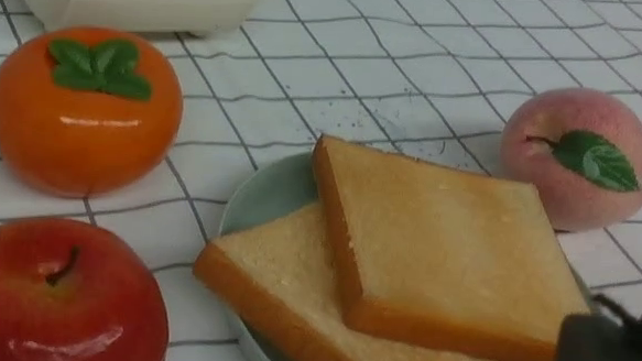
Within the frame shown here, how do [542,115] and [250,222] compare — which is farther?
[542,115]

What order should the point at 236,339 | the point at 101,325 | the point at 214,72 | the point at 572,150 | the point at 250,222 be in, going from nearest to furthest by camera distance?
1. the point at 101,325
2. the point at 236,339
3. the point at 250,222
4. the point at 572,150
5. the point at 214,72

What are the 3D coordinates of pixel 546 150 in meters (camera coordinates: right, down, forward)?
(0.114, -0.016, 0.517)

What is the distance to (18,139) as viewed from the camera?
40.4 centimetres

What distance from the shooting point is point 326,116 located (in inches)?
21.97

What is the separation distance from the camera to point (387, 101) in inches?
23.32

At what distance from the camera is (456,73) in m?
0.648

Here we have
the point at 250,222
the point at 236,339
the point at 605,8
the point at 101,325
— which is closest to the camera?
the point at 101,325

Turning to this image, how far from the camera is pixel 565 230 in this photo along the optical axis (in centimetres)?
53.8

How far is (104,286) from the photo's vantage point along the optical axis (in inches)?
12.28

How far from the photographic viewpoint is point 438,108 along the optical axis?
1.989 feet

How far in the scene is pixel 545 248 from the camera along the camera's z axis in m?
0.466

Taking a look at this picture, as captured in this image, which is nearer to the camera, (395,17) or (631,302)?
(631,302)

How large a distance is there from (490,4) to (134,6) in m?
0.328

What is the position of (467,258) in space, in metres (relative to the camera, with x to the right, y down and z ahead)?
(0.062, 0.033, 0.435)

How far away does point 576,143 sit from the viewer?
1.664ft

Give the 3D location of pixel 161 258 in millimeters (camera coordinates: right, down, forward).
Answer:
(-69, 34, 426)

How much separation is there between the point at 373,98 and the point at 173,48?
0.122 meters

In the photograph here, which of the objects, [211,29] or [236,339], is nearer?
[236,339]

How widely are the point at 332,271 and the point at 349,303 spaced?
0.029m

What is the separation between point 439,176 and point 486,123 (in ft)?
0.467

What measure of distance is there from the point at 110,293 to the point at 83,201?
0.135m

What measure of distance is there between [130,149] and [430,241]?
0.134m
